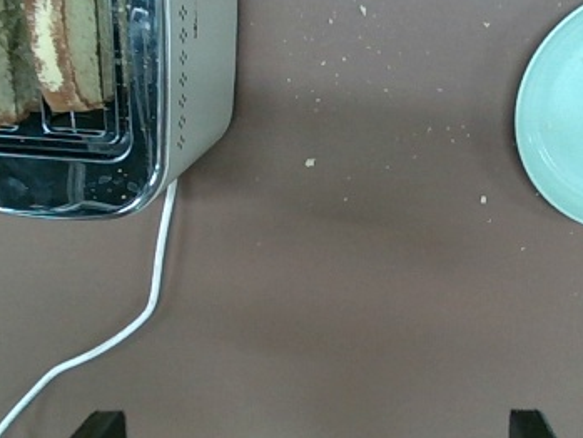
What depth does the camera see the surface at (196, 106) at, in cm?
about 43.0 cm
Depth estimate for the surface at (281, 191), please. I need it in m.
about 0.568 m
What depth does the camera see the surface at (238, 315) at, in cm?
about 62.1 cm
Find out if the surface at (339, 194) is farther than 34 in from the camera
no
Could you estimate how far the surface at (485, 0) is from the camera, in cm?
about 48.2 cm
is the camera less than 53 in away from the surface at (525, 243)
yes
